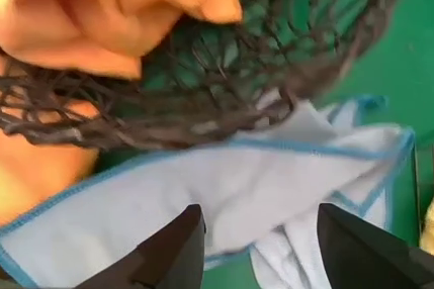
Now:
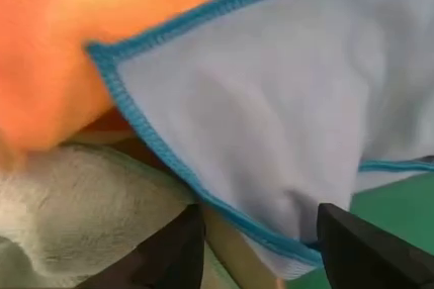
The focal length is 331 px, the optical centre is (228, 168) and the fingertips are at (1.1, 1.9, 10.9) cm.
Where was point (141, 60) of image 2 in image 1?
[15, 233]
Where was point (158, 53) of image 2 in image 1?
[27, 227]
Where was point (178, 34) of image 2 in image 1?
[41, 213]
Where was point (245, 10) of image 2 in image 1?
[90, 189]
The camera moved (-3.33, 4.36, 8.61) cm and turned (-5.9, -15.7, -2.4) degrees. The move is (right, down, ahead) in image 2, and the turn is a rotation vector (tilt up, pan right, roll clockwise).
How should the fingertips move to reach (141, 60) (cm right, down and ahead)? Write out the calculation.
Match in image 1: (15, 233)
Lens distortion: small
With the camera's turn undone = (15, 233) rotated by (5.9, 15.7, 2.4) degrees = (127, 186)
Parallax in y = 186 - 60 = 126 px
Pixels from centre = 186 - 168 = 18 px
Depth = (focal length * move down - pixels from centre * move ahead) / parallax = (331 * 4.36 - 18 * 8.61) / 126 = (1443.16 - 154.98) / 126 = 1288.18 / 126 = 10.2 cm
Right of the camera = (x - centre x) * depth / focal length = (141 - 228) * 10.2 / 331 = -2.7 cm
Down from the camera = (y - centre y) * depth / focal length = (60 - 168) * 10.2 / 331 = -3.3 cm
From the fingertips = (right, down, depth) - fingertips = (-2.7, -3.3, 10.2) - (1.1, 1.9, 10.9) = (-3.8, -5.2, -0.7) cm
If I closed now, would that point be between the fingertips? no
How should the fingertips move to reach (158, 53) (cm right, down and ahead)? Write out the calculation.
Match in image 1: (27, 227)
Lens distortion: small
With the camera's turn undone = (27, 227) rotated by (5.9, 15.7, 2.4) degrees = (136, 182)
Parallax in y = 182 - 53 = 129 px
Pixels from centre = 182 - 168 = 14 px
Depth = (focal length * move down - pixels from centre * move ahead) / parallax = (331 * 4.36 - 14 * 8.61) / 129 = (1443.16 - 120.54) / 129 = 1322.62 / 129 = 10.3 cm
Right of the camera = (x - centre x) * depth / focal length = (158 - 228) * 10.3 / 331 = -2.2 cm
Down from the camera = (y - centre y) * depth / focal length = (53 - 168) * 10.3 / 331 = -3.6 cm
From the fingertips = (right, down, depth) - fingertips = (-2.2, -3.6, 10.3) - (1.1, 1.9, 10.9) = (-3.3, -5.5, -0.6) cm
If I closed now, would that point be between the fingertips? no
